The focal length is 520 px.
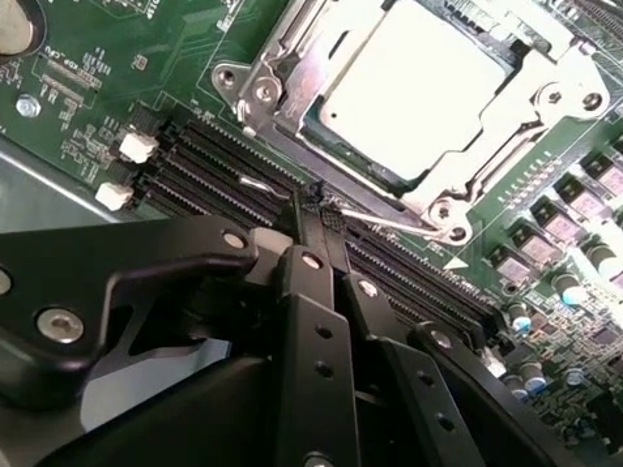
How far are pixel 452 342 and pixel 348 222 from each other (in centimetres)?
6.9

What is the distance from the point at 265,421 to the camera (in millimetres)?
73

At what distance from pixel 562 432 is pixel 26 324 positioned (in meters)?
0.234

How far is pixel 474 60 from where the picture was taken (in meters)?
0.149

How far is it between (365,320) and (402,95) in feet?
0.241

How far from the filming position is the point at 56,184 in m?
0.177

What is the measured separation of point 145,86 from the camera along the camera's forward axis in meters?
0.164

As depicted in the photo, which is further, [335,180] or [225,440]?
[335,180]

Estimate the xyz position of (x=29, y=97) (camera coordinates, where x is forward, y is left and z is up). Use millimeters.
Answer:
(167, 95, 46)

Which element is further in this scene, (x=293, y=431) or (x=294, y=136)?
(x=294, y=136)

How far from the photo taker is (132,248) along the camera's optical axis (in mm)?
93

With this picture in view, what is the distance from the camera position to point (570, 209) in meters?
0.175

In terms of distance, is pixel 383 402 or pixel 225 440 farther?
pixel 383 402

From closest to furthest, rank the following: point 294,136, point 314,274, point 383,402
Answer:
point 383,402 < point 314,274 < point 294,136

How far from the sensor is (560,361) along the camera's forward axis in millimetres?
211

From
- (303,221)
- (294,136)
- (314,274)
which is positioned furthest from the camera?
(294,136)

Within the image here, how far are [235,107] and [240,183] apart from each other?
0.026 metres

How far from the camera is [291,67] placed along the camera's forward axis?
0.505 ft

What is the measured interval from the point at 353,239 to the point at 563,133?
73 mm

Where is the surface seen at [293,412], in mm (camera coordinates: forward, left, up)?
(71, 3, -25)

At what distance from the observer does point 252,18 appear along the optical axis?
15.3 cm

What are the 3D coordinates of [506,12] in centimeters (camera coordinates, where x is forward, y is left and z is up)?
(14.7, -5.3, 6.0)
